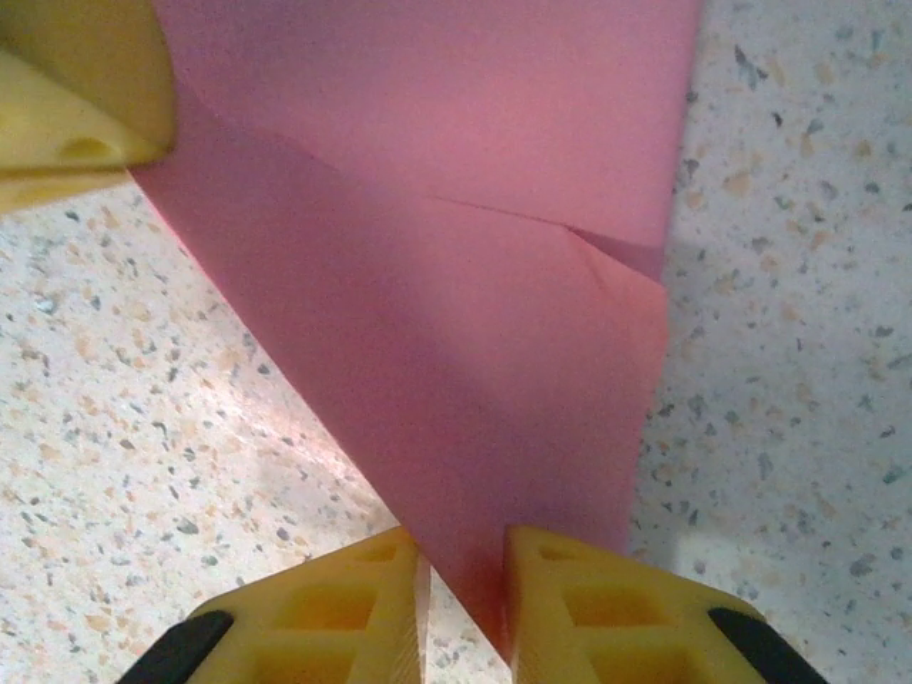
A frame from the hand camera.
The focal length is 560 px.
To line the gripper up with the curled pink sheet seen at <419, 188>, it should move 1 cm to the left and 5 cm up.
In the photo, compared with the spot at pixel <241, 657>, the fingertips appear higher.
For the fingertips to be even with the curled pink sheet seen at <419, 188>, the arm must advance 3 cm.
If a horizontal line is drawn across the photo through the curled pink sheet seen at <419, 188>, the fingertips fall below it.
